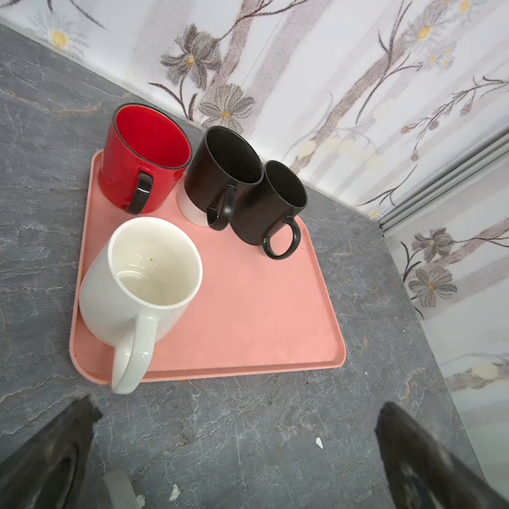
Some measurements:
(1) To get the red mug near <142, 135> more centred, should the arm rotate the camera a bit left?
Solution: yes
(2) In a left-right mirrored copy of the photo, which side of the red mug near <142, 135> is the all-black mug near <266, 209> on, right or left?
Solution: left
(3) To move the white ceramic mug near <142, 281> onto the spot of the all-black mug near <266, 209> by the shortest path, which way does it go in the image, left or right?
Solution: right
